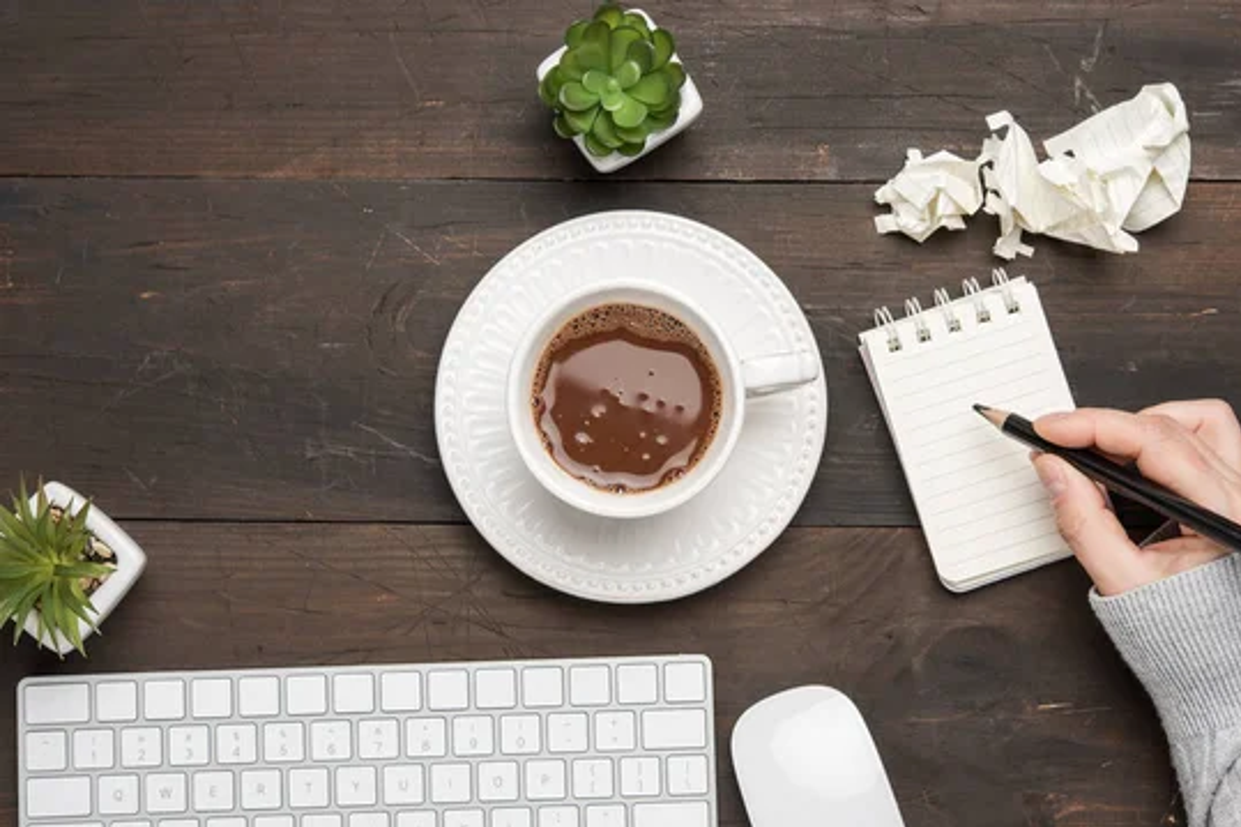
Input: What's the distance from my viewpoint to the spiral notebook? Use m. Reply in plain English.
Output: From where the picture was taken, the spiral notebook is about 0.817 metres away.
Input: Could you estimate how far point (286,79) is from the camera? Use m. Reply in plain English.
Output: The photo places point (286,79) at a depth of 0.826 metres.
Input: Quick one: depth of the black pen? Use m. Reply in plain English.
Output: The distance between the lens and the black pen is 0.766 metres.
